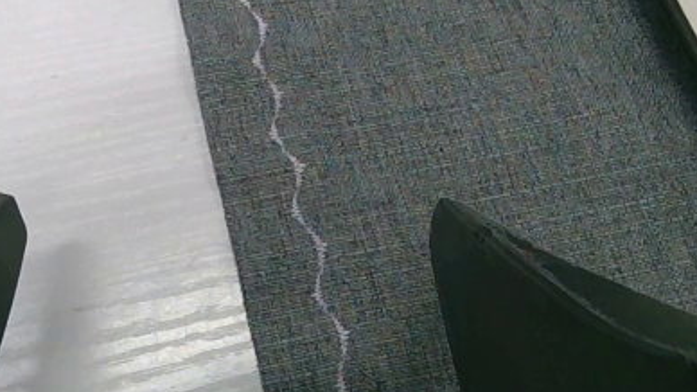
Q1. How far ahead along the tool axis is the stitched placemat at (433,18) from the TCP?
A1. 0.073 m forward.

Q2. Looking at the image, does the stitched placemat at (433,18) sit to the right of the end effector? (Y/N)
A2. Y

